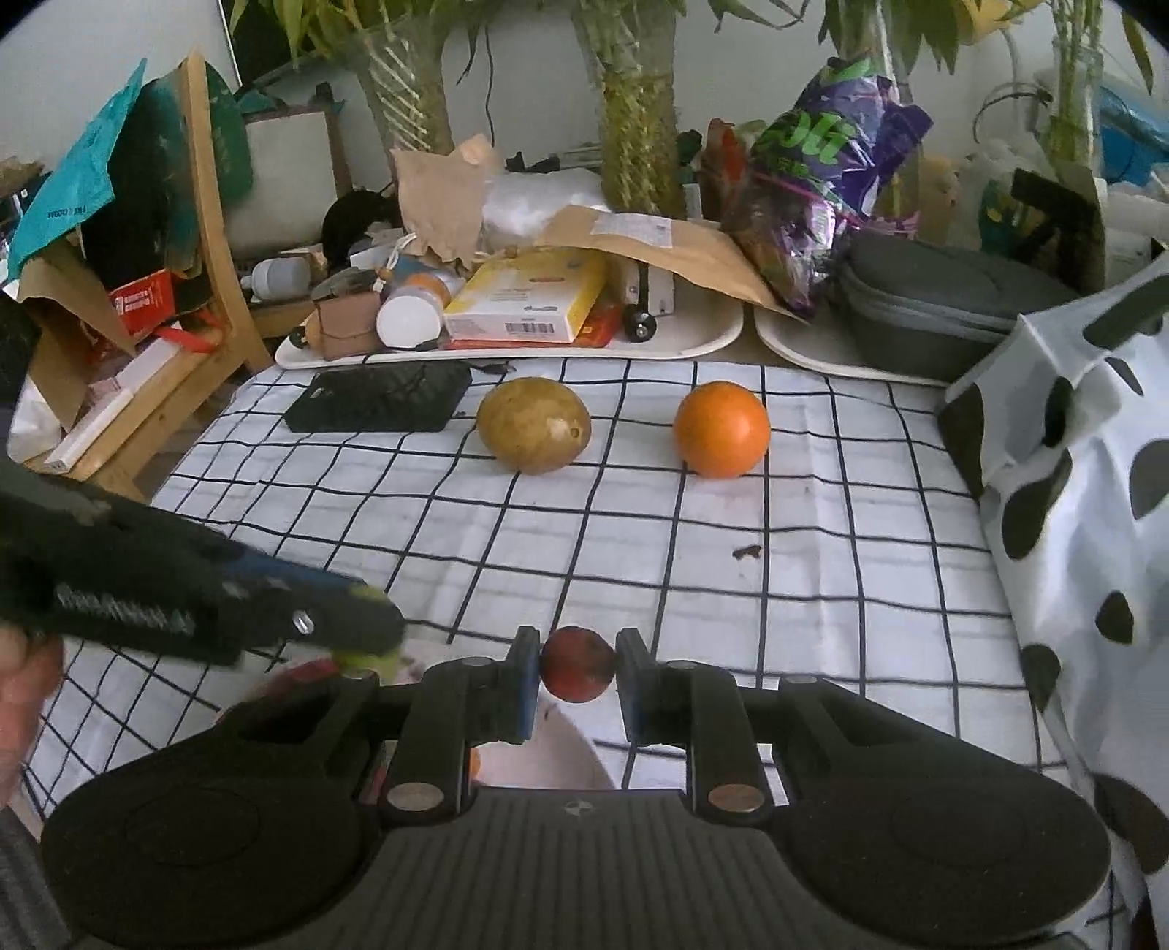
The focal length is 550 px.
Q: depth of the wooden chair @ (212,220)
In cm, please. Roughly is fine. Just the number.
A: 64
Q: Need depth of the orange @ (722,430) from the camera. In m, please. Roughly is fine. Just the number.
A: 0.27
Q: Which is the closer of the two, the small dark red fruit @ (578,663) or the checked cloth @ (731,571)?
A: small dark red fruit
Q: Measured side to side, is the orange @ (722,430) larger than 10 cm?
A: no
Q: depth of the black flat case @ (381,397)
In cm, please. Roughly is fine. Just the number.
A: 38
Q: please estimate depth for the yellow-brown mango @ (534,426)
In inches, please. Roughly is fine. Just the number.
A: 11
